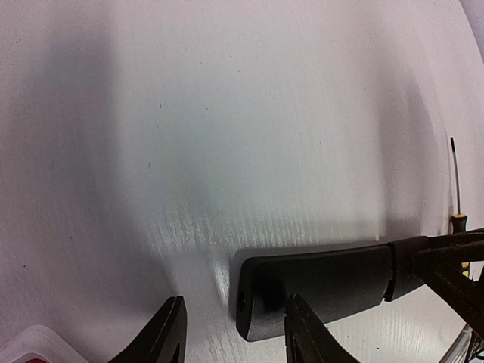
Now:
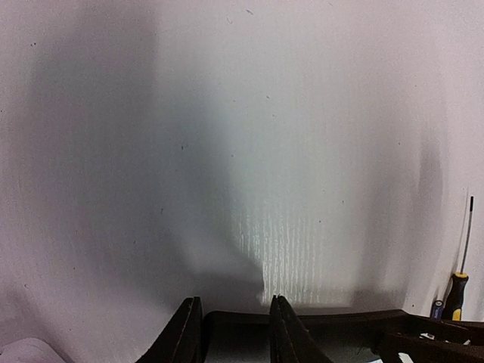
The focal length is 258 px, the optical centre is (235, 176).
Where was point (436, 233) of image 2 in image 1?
[423, 174]
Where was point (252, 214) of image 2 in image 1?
[235, 160]
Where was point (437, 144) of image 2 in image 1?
[404, 89]
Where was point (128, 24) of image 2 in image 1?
[101, 13]
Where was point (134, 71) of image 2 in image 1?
[112, 49]
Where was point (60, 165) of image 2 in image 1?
[51, 137]
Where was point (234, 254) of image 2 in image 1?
[224, 201]
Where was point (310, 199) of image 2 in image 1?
[288, 142]
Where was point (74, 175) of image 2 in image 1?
[65, 144]
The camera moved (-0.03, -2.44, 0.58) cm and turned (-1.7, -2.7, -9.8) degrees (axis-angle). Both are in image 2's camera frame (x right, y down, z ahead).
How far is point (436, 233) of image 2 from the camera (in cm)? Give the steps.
Match in image 1: (423, 174)
Lens distortion: too large to triangulate
Estimated depth: about 15.4 cm
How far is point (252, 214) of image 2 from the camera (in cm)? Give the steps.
Match in image 1: (235, 160)
Lens distortion: small
With the camera's turn undone = (235, 160) rotated by (1.7, 2.7, 9.8) degrees = (251, 154)
Parallax in y = 154 - 214 = -60 px
Pixels from centre = 154 - 176 = -22 px
Depth = (focal length * move down - pixels from centre * move ahead) / parallax = (258 * (-2.44) - (-22) * 0.58) / (-60) = (-629.52 - (-12.76)) / (-60) = -616.76 / (-60) = 10.3 cm
